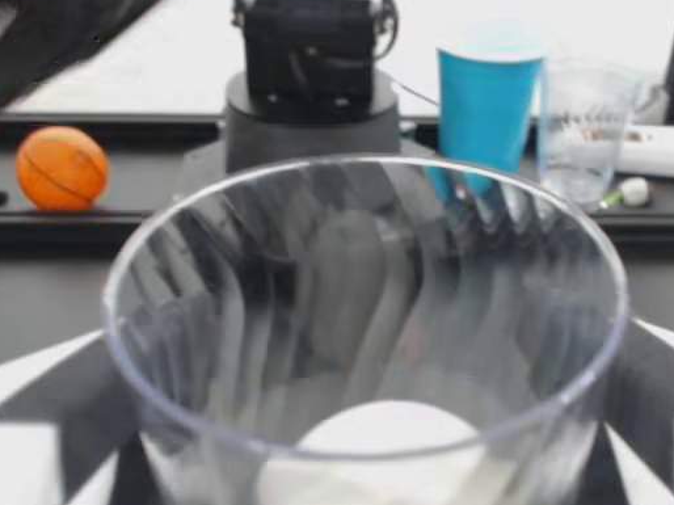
[request] Which lies at the greater depth: the point at <39, 311> or the point at <91, 71>?
[reply] point at <91, 71>
[request] Depth reading at the blue cup in centimeters? Not visible? Then just say n/a.
[reply] 61.7
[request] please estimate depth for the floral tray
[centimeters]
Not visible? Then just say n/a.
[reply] n/a
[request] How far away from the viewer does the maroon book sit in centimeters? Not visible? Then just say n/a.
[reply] n/a
